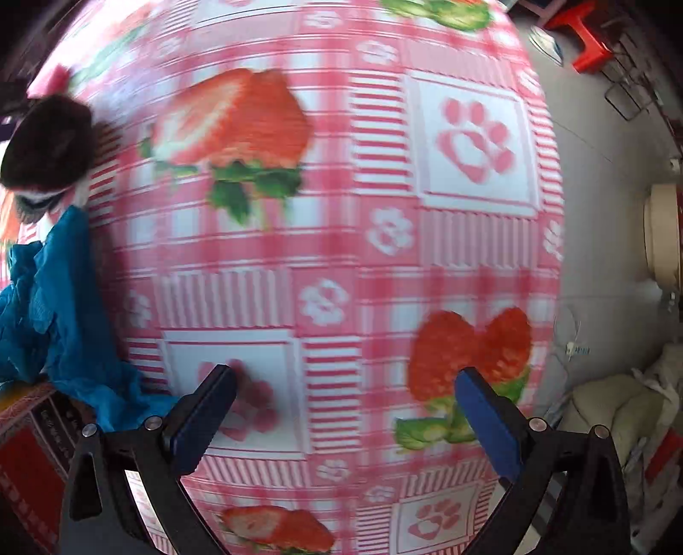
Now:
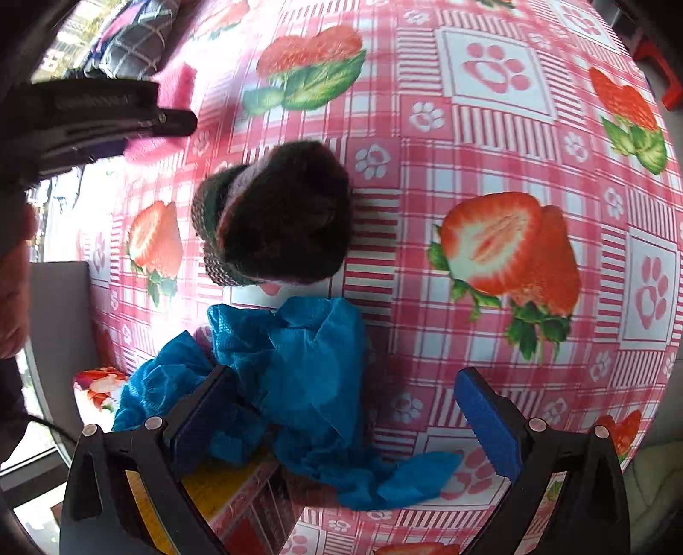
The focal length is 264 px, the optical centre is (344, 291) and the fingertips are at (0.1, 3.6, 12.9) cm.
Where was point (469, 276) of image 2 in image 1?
[169, 154]
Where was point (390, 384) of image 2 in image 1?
[118, 282]
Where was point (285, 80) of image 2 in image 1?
[95, 58]
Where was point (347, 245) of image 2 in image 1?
[87, 164]
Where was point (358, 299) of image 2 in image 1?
[93, 207]
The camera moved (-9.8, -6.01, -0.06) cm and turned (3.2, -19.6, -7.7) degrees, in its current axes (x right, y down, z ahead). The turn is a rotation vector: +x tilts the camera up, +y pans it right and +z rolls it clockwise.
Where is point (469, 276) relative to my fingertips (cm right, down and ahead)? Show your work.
Match in image 1: (169, 154)
Lens distortion: too large to triangulate
Depth by eye ~ 11.7 cm
Right of the camera ~ 6.0 cm
Down from the camera ~ -0.8 cm
Offset = (right, down, depth) - fingertips = (6.0, -0.8, 11.7) - (0.1, 3.6, 12.9) = (5.9, -4.4, -1.2) cm
Would the fingertips close on that exact spot? no
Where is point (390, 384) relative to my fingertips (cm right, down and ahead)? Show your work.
Match in image 1: (118, 282)
Lens distortion: too large to triangulate
Depth by eye ~ 13.1 cm
Right of the camera ~ 2.4 cm
Down from the camera ~ 4.9 cm
Offset = (right, down, depth) - fingertips = (2.4, 4.9, 13.1) - (0.1, 3.6, 12.9) = (2.3, 1.3, 0.2) cm
Would the fingertips close on that exact spot? maybe
